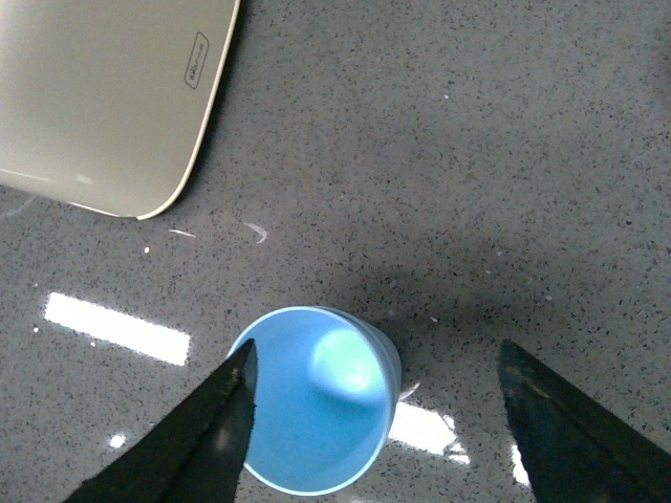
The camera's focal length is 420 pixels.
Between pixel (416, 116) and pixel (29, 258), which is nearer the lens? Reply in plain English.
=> Pixel (416, 116) is in front.
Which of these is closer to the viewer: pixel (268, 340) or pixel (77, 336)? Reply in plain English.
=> Pixel (268, 340), by the look of it.
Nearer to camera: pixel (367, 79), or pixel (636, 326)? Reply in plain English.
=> Pixel (636, 326) is closer to the camera.
